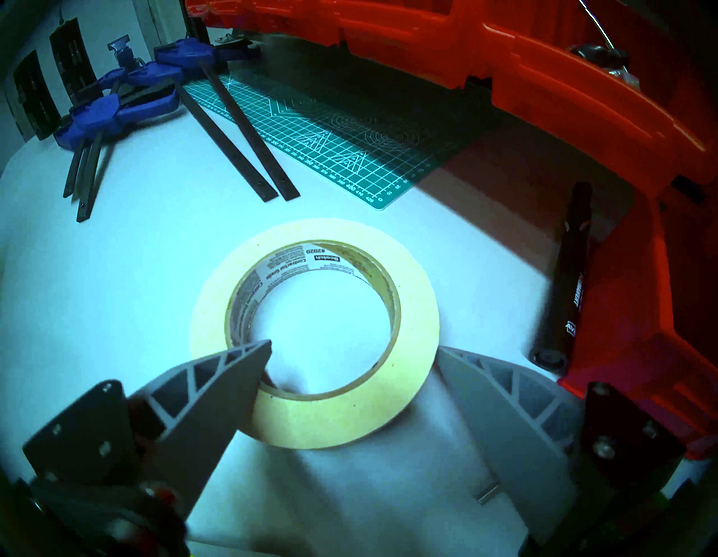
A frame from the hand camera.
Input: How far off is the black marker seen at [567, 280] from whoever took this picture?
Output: 5.4 inches
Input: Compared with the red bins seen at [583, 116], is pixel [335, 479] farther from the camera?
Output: yes
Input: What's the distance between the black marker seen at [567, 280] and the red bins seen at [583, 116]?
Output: 3.6 inches
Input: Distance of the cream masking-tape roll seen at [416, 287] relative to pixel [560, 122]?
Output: 3.5 inches
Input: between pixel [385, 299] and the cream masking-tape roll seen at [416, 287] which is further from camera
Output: pixel [385, 299]
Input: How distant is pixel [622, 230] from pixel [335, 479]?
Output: 7.4 inches
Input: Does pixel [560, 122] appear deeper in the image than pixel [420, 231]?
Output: no
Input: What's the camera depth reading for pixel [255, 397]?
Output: 3.9 inches
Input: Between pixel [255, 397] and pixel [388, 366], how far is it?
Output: 2.0 inches
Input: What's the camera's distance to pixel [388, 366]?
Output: 4.0 inches
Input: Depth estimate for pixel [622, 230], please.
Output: 4.8 inches
